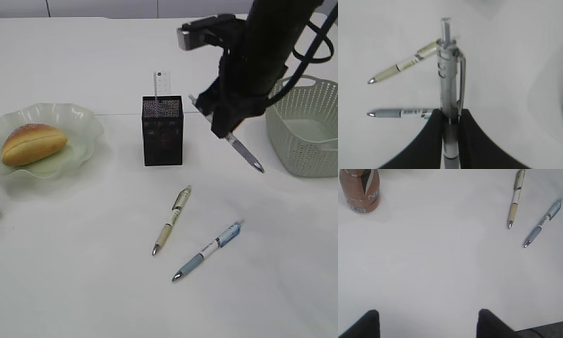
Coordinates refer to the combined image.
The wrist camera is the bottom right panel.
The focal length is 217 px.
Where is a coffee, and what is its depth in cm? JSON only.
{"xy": [360, 190], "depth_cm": 30.9}
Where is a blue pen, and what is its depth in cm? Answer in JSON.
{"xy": [543, 223], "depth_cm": 45.9}
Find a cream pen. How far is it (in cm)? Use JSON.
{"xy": [516, 196], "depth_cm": 45.3}
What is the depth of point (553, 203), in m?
0.48
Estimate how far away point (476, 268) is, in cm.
41.3
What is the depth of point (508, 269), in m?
0.43
